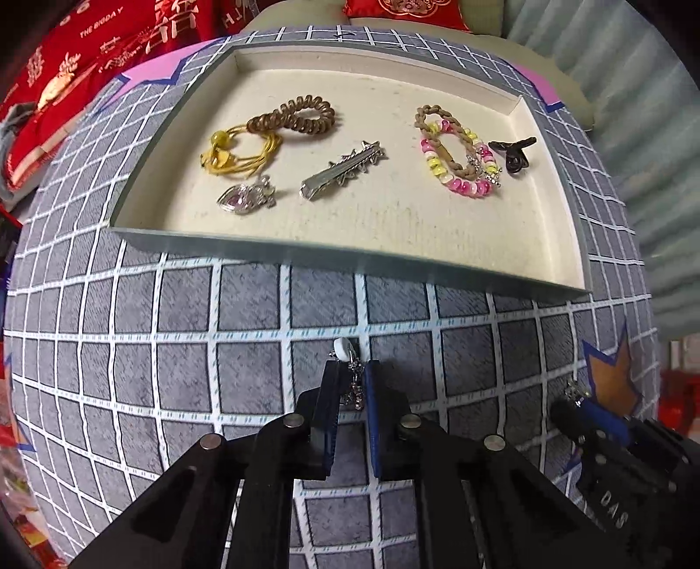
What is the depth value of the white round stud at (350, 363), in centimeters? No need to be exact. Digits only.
13

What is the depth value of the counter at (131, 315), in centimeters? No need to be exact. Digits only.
12

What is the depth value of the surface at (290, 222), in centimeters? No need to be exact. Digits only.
14

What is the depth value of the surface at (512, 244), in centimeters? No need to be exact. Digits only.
16

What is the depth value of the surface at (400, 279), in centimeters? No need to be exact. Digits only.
14

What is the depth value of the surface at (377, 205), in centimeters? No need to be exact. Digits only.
15

